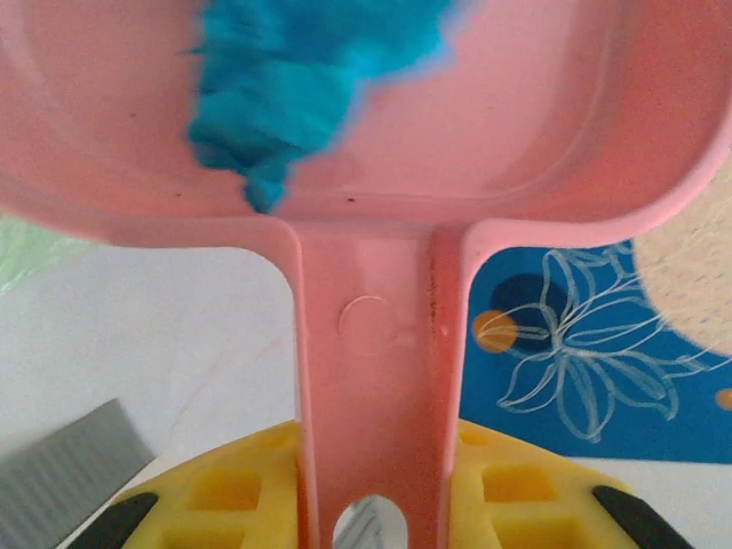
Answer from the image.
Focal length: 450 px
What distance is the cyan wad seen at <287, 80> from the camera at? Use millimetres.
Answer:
Approximately 88 millimetres.
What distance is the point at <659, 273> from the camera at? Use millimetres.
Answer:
Approximately 540 millimetres.
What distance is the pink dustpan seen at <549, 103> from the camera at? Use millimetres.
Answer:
Approximately 101 millimetres.
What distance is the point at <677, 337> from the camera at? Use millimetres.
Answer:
Approximately 544 millimetres.
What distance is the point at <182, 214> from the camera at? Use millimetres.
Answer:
Approximately 83 millimetres.
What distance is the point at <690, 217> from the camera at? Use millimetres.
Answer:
Approximately 513 millimetres.
